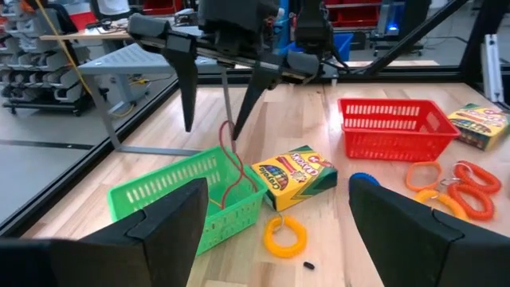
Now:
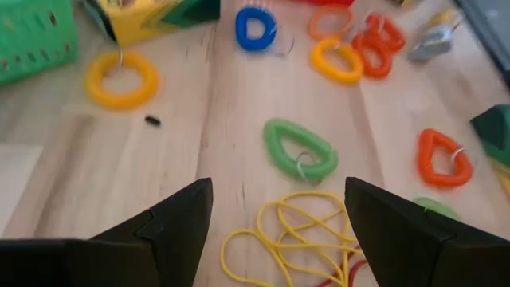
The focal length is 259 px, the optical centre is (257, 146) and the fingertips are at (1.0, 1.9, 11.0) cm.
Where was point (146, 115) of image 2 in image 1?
[304, 262]
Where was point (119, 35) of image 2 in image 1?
[279, 206]
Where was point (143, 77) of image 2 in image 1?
[297, 234]
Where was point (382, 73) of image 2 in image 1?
[487, 216]
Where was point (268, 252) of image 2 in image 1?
out of view
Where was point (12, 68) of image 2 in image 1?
[227, 234]
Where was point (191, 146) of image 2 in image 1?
[339, 284]
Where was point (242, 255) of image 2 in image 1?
out of view
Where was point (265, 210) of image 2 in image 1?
out of view
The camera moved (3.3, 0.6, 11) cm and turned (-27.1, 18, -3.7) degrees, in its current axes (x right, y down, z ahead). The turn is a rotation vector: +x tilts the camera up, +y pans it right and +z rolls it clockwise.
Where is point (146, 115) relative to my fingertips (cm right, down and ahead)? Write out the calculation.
Match in image 1: (304, 262)
Lens distortion: small
With the camera's turn undone = (304, 262) rotated by (27.1, -18, 3.7) degrees = (217, 132)
Parallax in x = 217 - 146 = 71 px
Pixels from centre = 217 - 257 = -40 px
Depth = (focal length * move right - pixels from centre * move ahead) / parallax = (259 * 3.3 - (-40) * 11) / 71 = (854.7 - (-440)) / 71 = 1294.7 / 71 = 18.2 cm
Right of the camera = (x - centre x) * depth / focal length = (146 - 257) * 18.2 / 259 = -7.8 cm
Down from the camera = (y - centre y) * depth / focal length = (115 - 146) * 18.2 / 259 = -2.2 cm
Offset = (right, down, depth) - fingertips = (-7.8, -2.2, 18.2) - (1.0, 1.9, 11.0) = (-8.8, -4.1, 7.2) cm
Would closing now pinch that exact spot? no
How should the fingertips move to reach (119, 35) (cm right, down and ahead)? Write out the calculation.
Match in image 1: (279, 206)
Lens distortion: small
With the camera's turn undone = (279, 206) rotated by (27.1, -18, 3.7) degrees = (195, 79)
Parallax in x = 195 - 119 = 76 px
Pixels from centre = 195 - 257 = -62 px
Depth = (focal length * move right - pixels from centre * move ahead) / parallax = (259 * 3.3 - (-62) * 11) / 76 = (854.7 - (-682)) / 76 = 1536.7 / 76 = 20.2 cm
Right of the camera = (x - centre x) * depth / focal length = (119 - 257) * 20.2 / 259 = -10.8 cm
Down from the camera = (y - centre y) * depth / focal length = (35 - 146) * 20.2 / 259 = -8.7 cm
Offset = (right, down, depth) - fingertips = (-10.8, -8.7, 20.2) - (1.0, 1.9, 11.0) = (-11.8, -10.6, 9.2) cm
Would closing now pinch that exact spot? no
